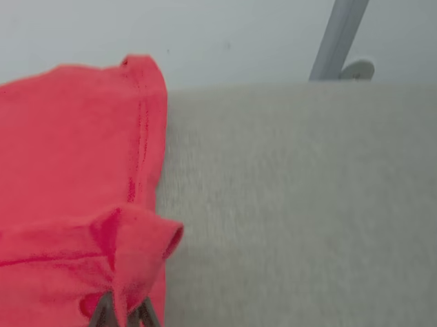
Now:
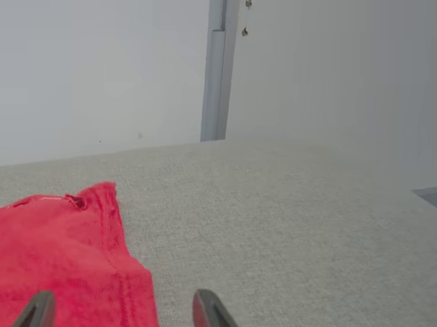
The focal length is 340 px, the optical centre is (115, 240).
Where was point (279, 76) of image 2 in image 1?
out of view
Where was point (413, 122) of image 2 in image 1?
out of view
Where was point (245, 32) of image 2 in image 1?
out of view
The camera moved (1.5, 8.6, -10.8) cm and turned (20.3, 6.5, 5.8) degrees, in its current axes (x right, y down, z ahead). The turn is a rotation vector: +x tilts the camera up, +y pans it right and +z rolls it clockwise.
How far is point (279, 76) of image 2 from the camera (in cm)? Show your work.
In image 1: out of view, so can't triangulate
Depth: about 57.8 cm
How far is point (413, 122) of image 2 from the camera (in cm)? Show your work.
In image 1: out of view, so can't triangulate
Depth: about 66.8 cm
